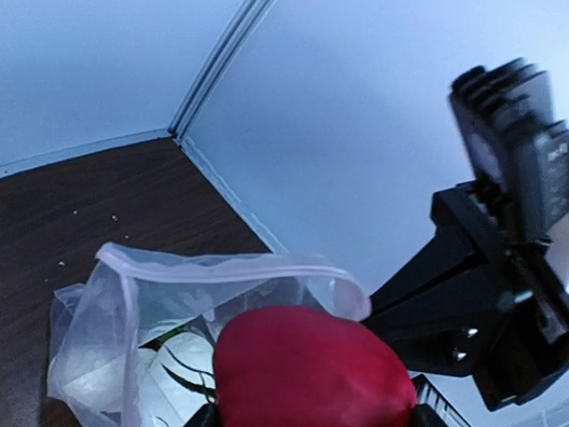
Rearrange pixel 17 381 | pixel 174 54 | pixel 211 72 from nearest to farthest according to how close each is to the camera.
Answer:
pixel 17 381 → pixel 174 54 → pixel 211 72

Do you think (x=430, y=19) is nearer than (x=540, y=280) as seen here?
No

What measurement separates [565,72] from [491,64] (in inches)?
4.48

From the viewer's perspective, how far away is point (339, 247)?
634 mm

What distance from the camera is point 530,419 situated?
0.329 meters

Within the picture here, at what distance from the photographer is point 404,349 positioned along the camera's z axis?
15.1 centimetres

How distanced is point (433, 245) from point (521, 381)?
0.239 ft

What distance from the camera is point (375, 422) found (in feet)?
0.250

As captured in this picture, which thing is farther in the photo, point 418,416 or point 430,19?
point 430,19

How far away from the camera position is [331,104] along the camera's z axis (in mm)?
573

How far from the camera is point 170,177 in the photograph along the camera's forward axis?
0.610 m

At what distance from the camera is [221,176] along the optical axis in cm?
72.2

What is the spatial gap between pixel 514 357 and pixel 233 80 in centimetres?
64.0

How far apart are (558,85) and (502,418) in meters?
0.641

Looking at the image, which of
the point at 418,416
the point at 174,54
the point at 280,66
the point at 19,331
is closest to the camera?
the point at 418,416

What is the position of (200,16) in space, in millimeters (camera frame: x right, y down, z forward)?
(-139, -320, 524)

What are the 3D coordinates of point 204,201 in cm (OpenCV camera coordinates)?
(-14.0, -2.2, 62.2)

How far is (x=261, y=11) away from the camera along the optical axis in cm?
57.4

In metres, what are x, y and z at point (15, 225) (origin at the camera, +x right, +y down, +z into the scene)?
(-0.343, 0.010, 0.377)

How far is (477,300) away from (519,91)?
0.080 meters

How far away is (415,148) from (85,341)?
0.503m

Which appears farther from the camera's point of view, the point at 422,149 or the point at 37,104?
the point at 422,149

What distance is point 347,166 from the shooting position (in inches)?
23.19
